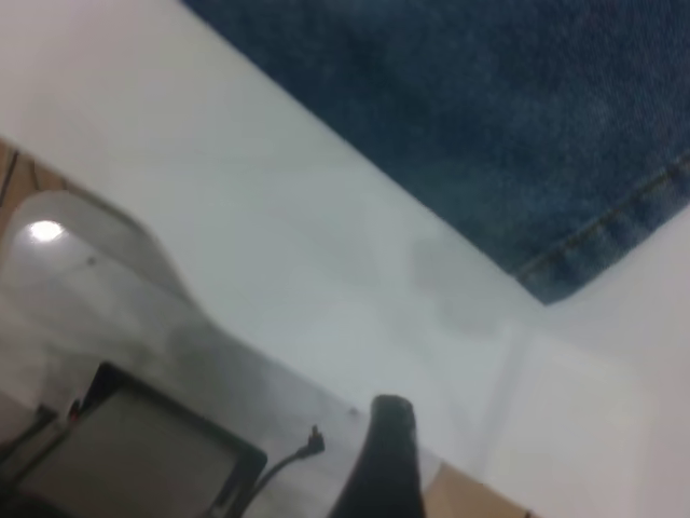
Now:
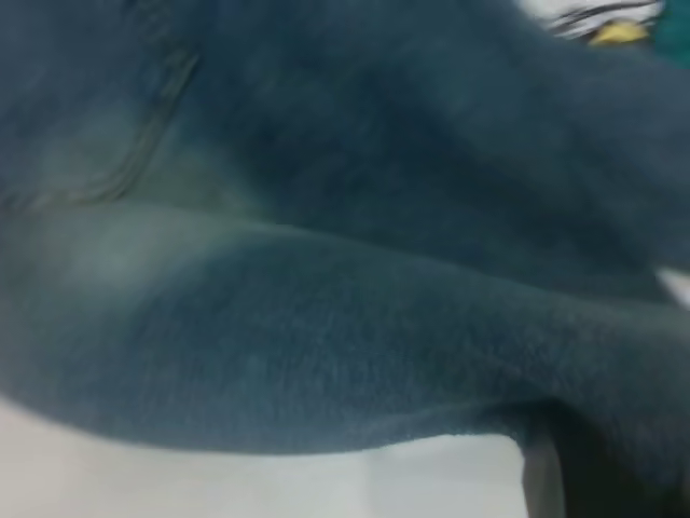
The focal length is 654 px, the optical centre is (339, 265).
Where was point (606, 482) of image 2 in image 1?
on the gripper
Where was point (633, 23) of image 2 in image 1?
out of view
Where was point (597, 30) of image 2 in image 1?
out of view
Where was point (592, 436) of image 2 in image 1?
on the gripper
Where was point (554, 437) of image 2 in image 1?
on the gripper
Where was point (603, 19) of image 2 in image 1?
out of view
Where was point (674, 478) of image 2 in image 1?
on the gripper
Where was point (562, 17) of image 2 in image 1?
out of view
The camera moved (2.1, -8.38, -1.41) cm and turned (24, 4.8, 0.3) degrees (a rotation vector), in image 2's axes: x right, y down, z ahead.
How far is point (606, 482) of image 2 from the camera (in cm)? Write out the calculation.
In image 1: it moves with the camera, so can't triangulate
Estimated depth ~ 9.3 cm
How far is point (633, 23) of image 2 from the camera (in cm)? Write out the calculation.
In image 1: out of view, so can't triangulate
Estimated depth ~ 26.1 cm
